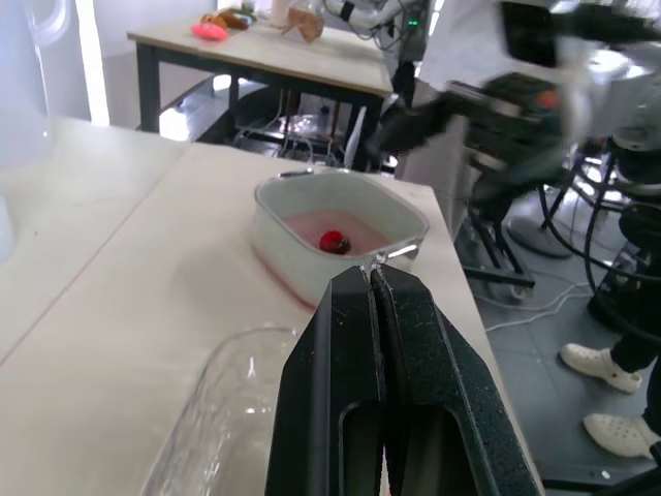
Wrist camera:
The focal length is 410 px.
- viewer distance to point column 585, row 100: 0.23 m
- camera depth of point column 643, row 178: 0.32 m
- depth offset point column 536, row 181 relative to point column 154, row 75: -0.90 m
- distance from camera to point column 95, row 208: 0.46 m
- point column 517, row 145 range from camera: 0.23 m
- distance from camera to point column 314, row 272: 0.35 m
